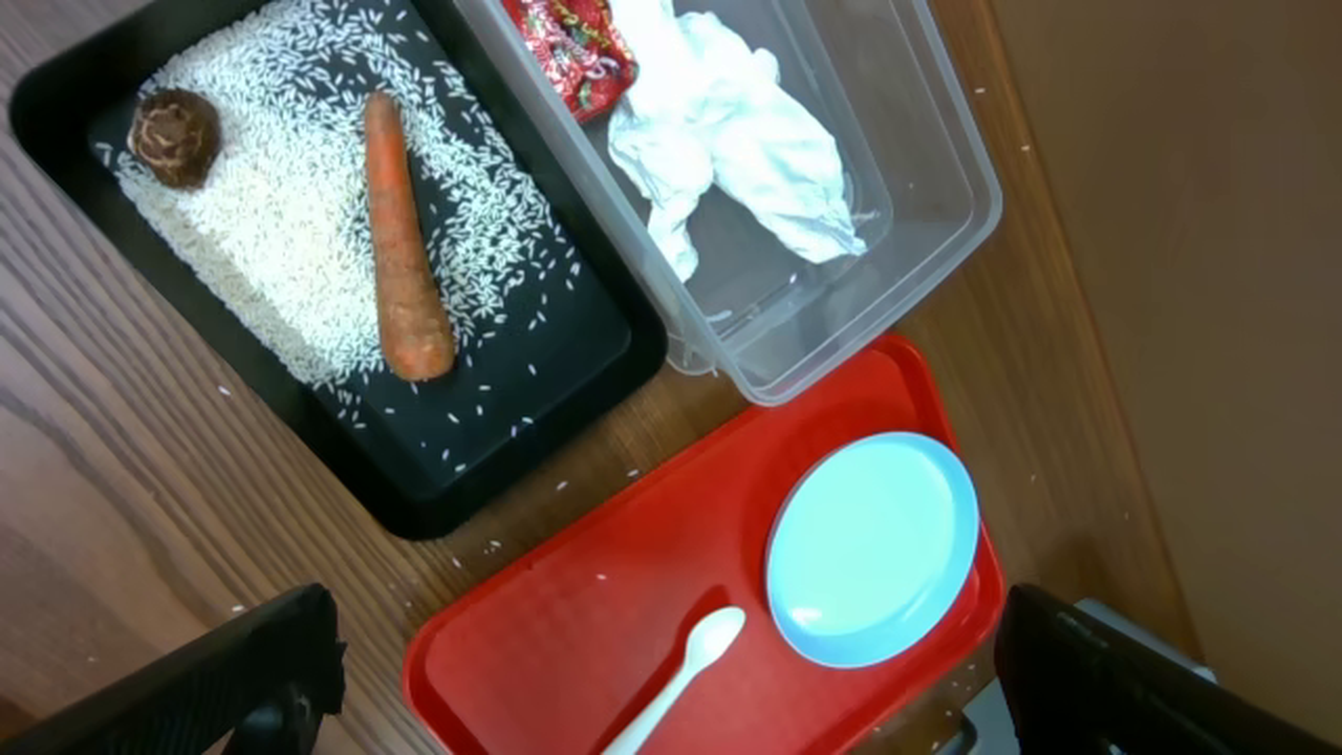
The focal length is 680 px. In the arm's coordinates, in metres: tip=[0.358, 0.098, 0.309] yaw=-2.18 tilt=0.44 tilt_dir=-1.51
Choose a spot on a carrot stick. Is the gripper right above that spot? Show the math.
Carrot stick: at (416, 338)
Going straight down, the gripper lands at: (481, 339)
Gap right in the image ≈ -0.033 m
Gap up in the image ≈ 0.006 m
Image right, in the arm's axes = (cos(yaw), sin(yaw)) = (cos(-2.18), sin(-2.18)) = (-0.572, -0.820)
Image up, in the arm's axes = (-sin(yaw), cos(yaw)) = (0.820, -0.572)
Move = gap right * image right + gap up * image up = -0.033 * (-0.572, -0.820) + 0.006 * (0.820, -0.572) = (0.024, 0.024) m
Goal = tip + move = (0.358, 0.098) + (0.024, 0.024) = (0.382, 0.122) m
Distance to move = sqrt(0.024^2 + 0.024^2) = 0.034 m
Lined up (within 0.02 m)? 0.034 >= 0.02, so no
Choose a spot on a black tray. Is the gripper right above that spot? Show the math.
Black tray: at (594, 353)
Going straight down, the gripper lands at: (481, 339)
Gap right in the image ≈ 0.067 m
Gap up in the image ≈ -0.012 m
Image right, in the arm's axes = (cos(yaw), sin(yaw)) = (cos(-2.18), sin(-2.18)) = (-0.572, -0.820)
Image up, in the arm's axes = (-sin(yaw), cos(yaw)) = (0.820, -0.572)
Move = gap right * image right + gap up * image up = 0.067 * (-0.572, -0.820) + (-0.012) * (0.820, -0.572) = (-0.048, -0.048) m
Goal = tip + move = (0.358, 0.098) + (-0.048, -0.048) = (0.310, 0.050) m
Distance to move = sqrt((-0.048)^2 + (-0.048)^2) = 0.068 m
Lined up (within 0.02 m)? 0.068 >= 0.02, so no
